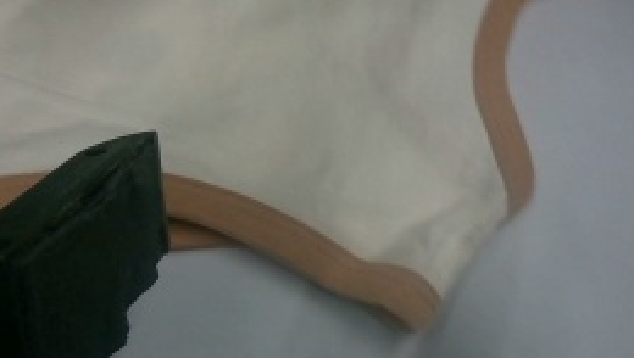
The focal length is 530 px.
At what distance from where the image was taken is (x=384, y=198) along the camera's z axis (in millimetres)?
160

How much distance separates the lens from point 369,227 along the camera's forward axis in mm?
155

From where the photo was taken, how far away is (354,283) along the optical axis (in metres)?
0.14

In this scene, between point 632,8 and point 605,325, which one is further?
point 632,8

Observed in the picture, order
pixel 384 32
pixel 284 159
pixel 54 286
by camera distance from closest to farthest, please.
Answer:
pixel 54 286 → pixel 284 159 → pixel 384 32

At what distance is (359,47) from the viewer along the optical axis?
18.8 centimetres

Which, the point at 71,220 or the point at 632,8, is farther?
the point at 632,8

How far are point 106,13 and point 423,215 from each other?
13.8 centimetres

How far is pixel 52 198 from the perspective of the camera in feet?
0.24

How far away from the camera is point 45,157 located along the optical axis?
168 mm

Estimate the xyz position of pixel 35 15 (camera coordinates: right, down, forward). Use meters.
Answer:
(-0.103, -0.060, 0.198)

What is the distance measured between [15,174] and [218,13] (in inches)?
3.40

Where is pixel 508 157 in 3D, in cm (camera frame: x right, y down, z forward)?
(6.2, -0.7, 16.6)

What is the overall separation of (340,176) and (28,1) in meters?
0.14

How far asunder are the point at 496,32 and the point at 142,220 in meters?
0.15

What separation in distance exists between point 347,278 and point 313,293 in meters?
0.01

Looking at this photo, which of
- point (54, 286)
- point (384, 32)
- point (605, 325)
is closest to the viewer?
point (54, 286)

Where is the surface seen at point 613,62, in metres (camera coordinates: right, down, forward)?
(0.109, -0.043, 0.184)

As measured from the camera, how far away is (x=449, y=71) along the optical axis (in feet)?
0.60

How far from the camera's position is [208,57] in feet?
0.61

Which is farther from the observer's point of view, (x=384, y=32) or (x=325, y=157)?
(x=384, y=32)

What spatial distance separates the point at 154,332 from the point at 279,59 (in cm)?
9.7

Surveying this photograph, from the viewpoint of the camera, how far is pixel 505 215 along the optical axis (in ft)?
0.51
